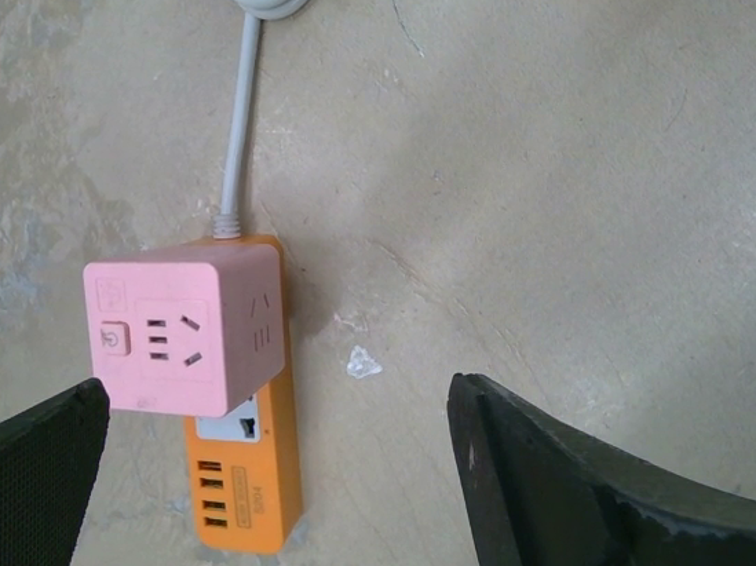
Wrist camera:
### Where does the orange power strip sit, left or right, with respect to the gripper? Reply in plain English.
left

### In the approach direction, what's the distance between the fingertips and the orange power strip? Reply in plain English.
44 mm from the fingertips.

